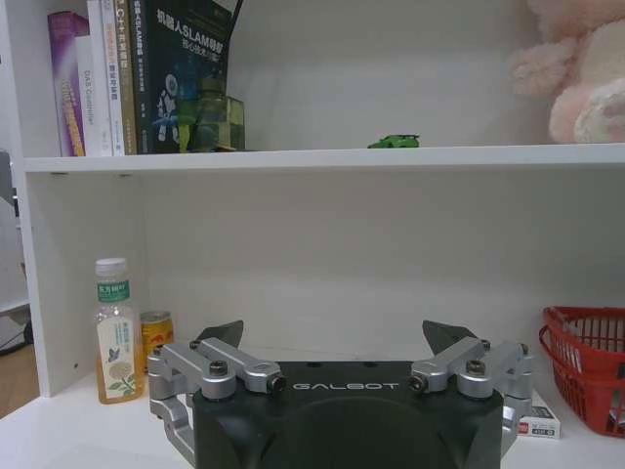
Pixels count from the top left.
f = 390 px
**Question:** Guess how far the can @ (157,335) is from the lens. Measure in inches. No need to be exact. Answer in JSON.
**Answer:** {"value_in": 24}

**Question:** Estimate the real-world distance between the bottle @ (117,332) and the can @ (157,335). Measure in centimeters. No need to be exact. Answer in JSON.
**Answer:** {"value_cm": 9}

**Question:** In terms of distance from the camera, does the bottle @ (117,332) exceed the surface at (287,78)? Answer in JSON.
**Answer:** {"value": false}

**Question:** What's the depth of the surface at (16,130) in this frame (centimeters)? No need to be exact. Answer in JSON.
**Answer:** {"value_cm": 51}

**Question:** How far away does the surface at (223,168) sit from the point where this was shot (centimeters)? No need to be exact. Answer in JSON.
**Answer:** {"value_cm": 46}

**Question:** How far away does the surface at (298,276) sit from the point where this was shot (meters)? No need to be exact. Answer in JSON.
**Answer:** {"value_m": 0.70}

